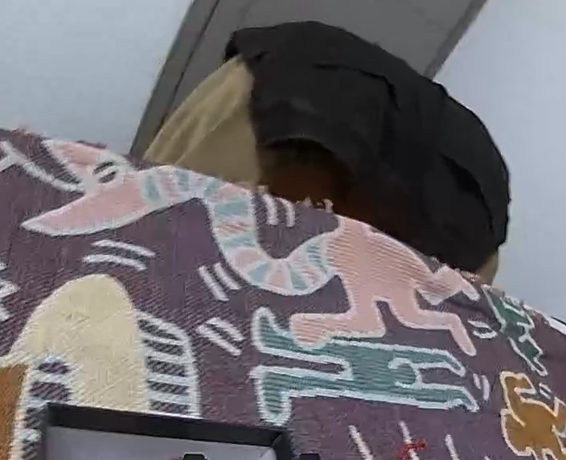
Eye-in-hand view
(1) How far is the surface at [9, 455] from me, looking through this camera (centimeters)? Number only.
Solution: 18.1
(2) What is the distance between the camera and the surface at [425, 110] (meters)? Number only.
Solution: 0.693
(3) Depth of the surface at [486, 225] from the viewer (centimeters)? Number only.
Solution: 69.5
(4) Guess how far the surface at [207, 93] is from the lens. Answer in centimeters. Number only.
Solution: 63.2
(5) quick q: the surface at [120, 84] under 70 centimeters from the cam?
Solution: No
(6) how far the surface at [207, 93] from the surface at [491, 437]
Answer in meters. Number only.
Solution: 0.518
